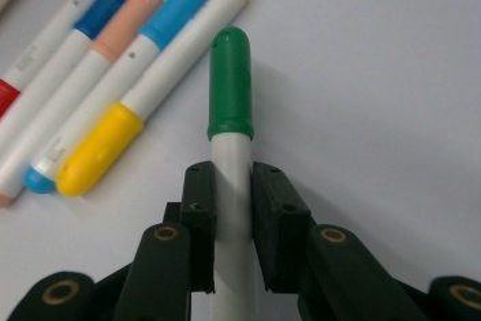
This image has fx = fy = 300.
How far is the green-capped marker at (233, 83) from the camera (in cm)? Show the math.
Real size ≈ 1.4 cm
Endpoints: (211, 83), (250, 83)
Apparent size = 250 - 211 = 39 px
Depth = focal length · real size / apparent size = 300 · 1.4 / 39 = 10.8 cm
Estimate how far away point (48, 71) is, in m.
0.146
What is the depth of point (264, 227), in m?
0.082
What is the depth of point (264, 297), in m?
0.102
